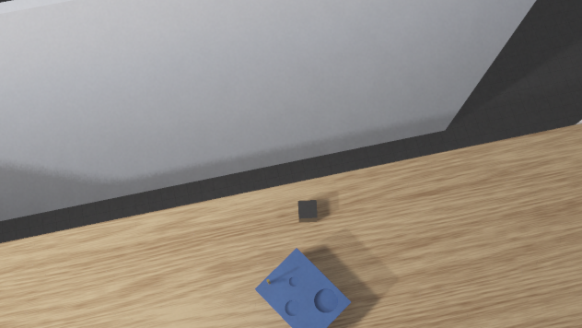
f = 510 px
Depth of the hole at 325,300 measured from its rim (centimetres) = 0.8
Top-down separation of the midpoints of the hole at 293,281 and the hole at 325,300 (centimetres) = 6.0
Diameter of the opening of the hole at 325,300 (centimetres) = 3.8
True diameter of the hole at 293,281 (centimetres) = 1.6
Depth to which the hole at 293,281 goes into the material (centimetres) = 0.3
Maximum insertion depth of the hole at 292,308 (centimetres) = 0.4
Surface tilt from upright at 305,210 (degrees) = 90
